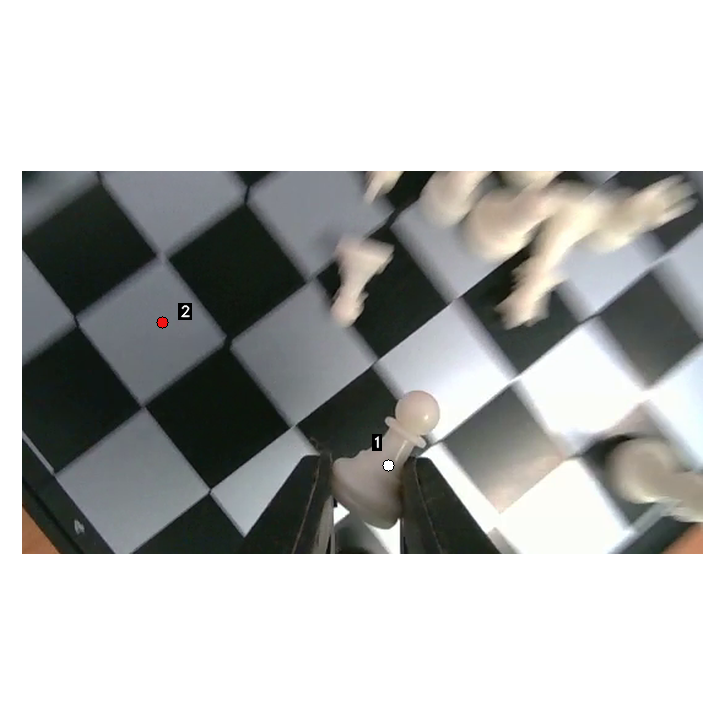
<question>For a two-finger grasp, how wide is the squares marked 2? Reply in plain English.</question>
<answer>About 1.2 inches, judging by the image.</answer>
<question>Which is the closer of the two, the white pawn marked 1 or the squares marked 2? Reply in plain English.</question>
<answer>The nearer one is the white pawn.</answer>
